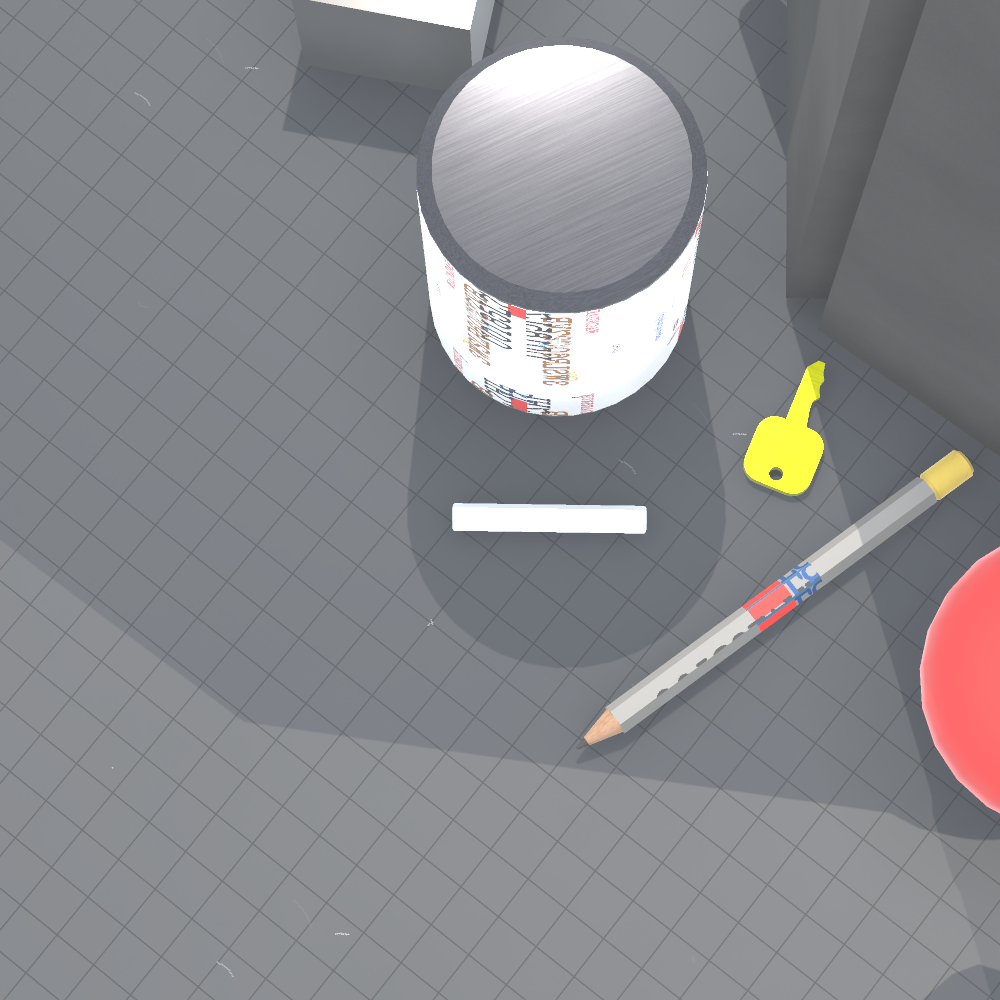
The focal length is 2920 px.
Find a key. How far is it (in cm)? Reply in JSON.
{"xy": [788, 442], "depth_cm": 83.2}
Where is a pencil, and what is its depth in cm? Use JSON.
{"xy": [780, 597], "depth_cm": 81.6}
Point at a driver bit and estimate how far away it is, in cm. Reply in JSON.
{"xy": [549, 518], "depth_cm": 82.3}
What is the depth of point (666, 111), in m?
0.742
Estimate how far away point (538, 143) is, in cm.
74.0
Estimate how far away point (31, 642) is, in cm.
82.4
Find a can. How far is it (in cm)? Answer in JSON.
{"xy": [560, 223], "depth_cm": 73.5}
